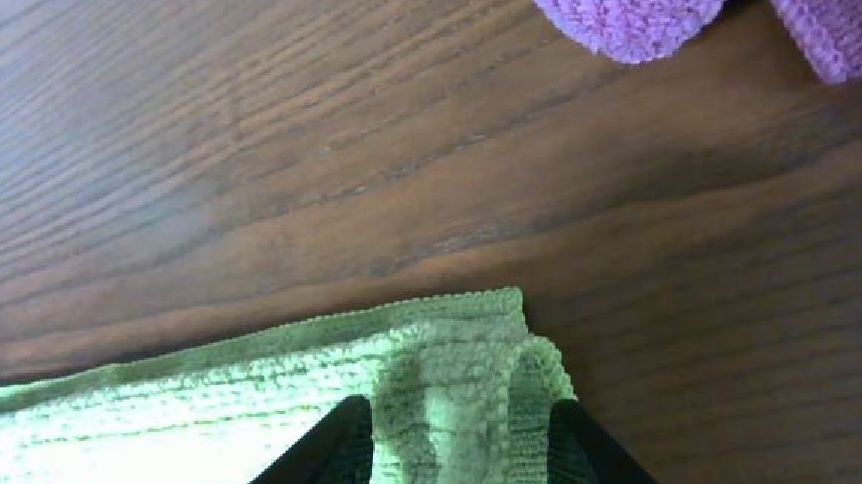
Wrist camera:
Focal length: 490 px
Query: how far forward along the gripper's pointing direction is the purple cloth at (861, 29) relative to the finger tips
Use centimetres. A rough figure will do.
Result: Around 3 cm
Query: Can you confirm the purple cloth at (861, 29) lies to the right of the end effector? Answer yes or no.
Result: Yes
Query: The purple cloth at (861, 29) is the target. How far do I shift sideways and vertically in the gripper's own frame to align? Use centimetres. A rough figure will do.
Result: 7 cm right / 7 cm up
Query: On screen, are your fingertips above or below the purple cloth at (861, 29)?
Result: Below
